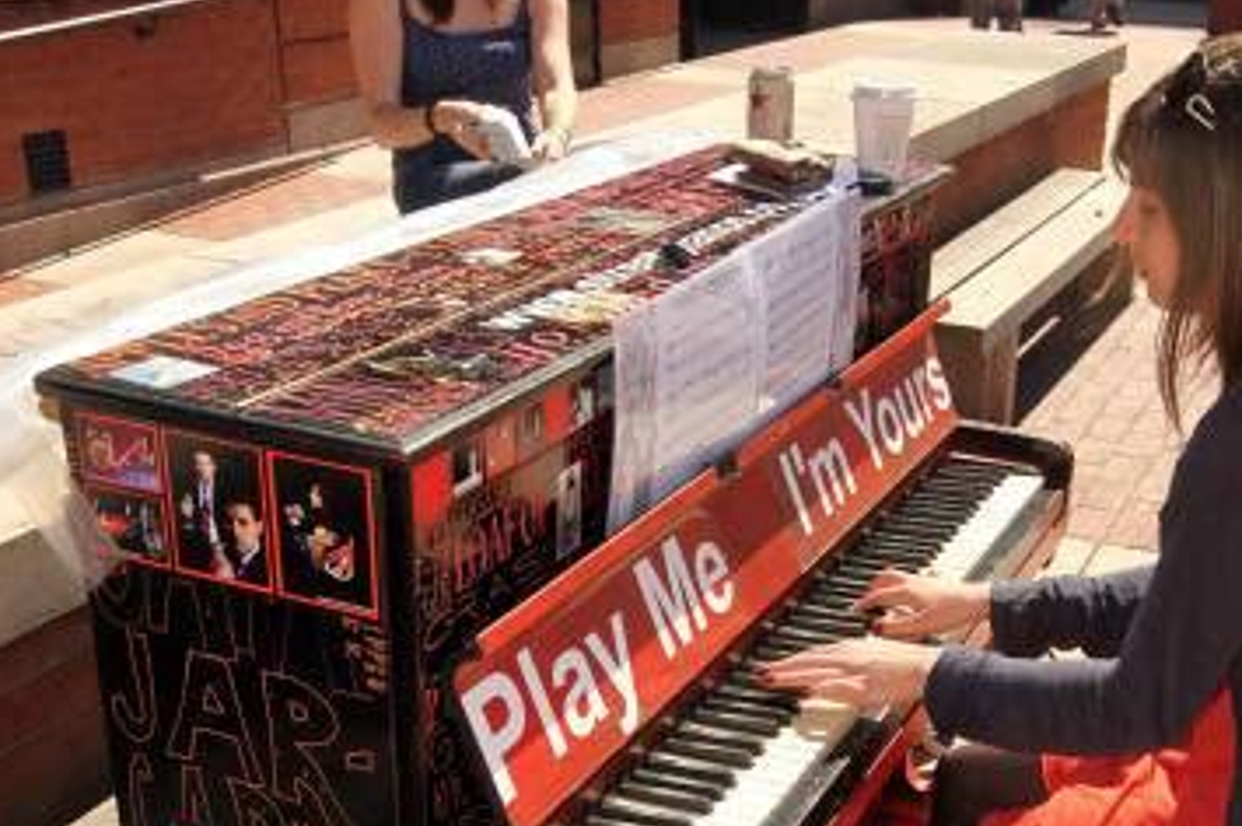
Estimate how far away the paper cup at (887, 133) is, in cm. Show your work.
Edges: (883, 84), (883, 182)
Actual size ≈ 22.5 cm
Apparent size = 182 − 84 = 98 px
Focal length ≈ 1610 px
Distance = focal length × actual size / apparent size = 1610 × 22.5 / 98 = 369.6 cm
